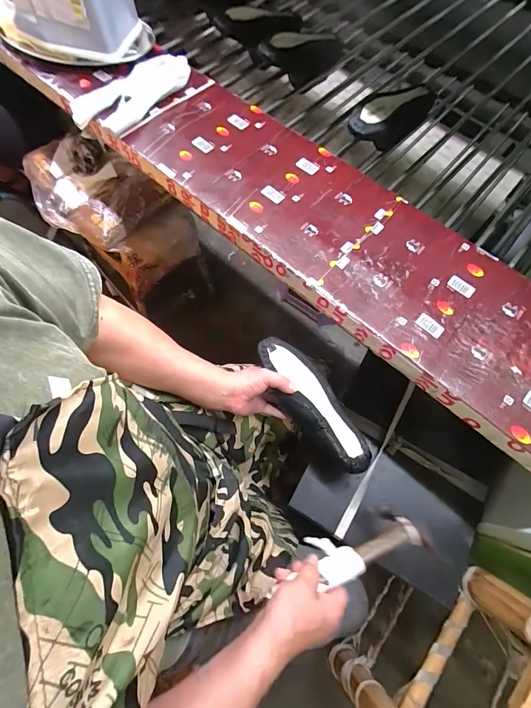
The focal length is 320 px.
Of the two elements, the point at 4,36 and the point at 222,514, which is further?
the point at 4,36

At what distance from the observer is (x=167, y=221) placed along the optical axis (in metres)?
0.81

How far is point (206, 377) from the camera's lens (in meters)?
0.50

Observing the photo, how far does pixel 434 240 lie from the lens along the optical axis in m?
0.54

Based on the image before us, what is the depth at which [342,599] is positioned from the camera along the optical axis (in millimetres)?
403

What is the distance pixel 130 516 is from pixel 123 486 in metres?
0.02

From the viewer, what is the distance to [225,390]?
51.7 centimetres

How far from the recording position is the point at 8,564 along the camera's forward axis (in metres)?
0.16

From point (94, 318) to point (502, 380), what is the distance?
0.54 metres

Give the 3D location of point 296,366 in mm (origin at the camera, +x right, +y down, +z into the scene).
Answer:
(55, 23, 568)

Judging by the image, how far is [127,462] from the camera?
0.875 ft

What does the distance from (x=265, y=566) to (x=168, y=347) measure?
1.232 ft

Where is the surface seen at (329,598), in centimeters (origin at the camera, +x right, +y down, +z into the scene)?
(7.8, 29.8, 39.5)

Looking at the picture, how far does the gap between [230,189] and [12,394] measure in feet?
1.63

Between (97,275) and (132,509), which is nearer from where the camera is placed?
(132,509)

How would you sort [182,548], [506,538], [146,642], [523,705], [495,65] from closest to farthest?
[146,642] < [182,548] < [523,705] < [506,538] < [495,65]

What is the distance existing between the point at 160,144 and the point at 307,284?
405mm

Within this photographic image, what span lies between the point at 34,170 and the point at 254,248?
726 millimetres

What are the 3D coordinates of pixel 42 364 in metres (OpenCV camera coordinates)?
(-0.149, 0.007, 0.217)

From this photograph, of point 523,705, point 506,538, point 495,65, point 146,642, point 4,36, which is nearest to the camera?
point 146,642

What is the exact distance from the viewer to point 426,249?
53.1 cm

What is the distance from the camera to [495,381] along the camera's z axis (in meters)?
0.45

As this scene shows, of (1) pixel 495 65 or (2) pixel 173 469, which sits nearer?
(2) pixel 173 469
